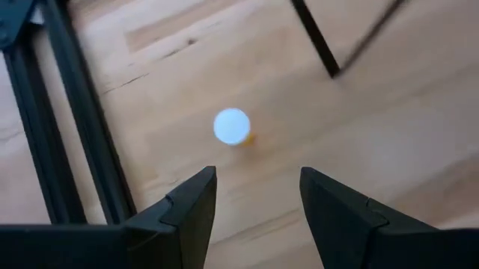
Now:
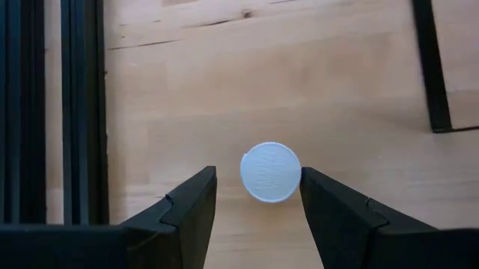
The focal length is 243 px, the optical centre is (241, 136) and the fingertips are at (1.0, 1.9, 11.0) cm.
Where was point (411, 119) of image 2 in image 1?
[316, 75]
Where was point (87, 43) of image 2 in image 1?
[86, 94]
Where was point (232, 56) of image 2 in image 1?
[189, 72]
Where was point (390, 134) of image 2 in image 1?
[307, 89]
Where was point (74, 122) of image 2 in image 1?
[93, 151]
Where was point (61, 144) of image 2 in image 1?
[89, 172]
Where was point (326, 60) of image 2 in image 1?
[251, 54]
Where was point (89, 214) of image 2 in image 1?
[122, 209]
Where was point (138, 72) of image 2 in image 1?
[128, 104]
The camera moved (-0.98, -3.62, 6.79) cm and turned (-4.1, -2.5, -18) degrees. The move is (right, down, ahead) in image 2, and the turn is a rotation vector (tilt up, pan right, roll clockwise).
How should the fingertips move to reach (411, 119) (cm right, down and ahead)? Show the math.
In image 1: (316, 75)
Lens distortion: small
Without the rotation = (316, 75) rotated by (4.1, 2.5, 18) degrees = (348, 84)
Disparity in x = 348 - 411 = -63 px
Pixels from centre = 348 - 241 = 107 px
Depth = (focal length · move right - pixels from centre · move ahead) / disparity = (243 · (-0.98) - 107 · 6.79) / (-63) = (-238.14 - 726.53) / (-63) = -964.67 / (-63) = 15.3 cm
Right of the camera = (x - centre x) · depth / focal length = (411 - 241) · 15.3 / 243 = 10.7 cm
Down from the camera = (y - centre y) · depth / focal length = (119 - 136) · 15.3 / 243 = -1.1 cm
From the fingertips = (right, down, depth) - fingertips = (10.7, -1.1, 15.3) - (1.0, 1.9, 11.0) = (9.7, -3.0, 4.3) cm
Between the fingers? no
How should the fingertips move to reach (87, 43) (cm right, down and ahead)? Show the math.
In image 1: (86, 94)
Lens distortion: small
Without the rotation = (86, 94) rotated by (4.1, 2.5, 18) degrees = (120, 33)
Disparity in x = 120 - 87 = 33 px
Pixels from centre = 120 - 241 = -121 px
Depth = (focal length · move right - pixels from centre · move ahead) / disparity = (243 · (-0.98) - (-121) · 6.79) / 33 = (-238.14 - (-821.59)) / 33 = 583.45 / 33 = 17.7 cm
Right of the camera ≈ -11.3 cm
Down from the camera ≈ -6.9 cm
From the fingertips = (right, down, depth) - fingertips = (-11.3, -6.9, 17.7) - (1.0, 1.9, 11.0) = (-12.3, -8.8, 6.7) cm
Between the fingers? no
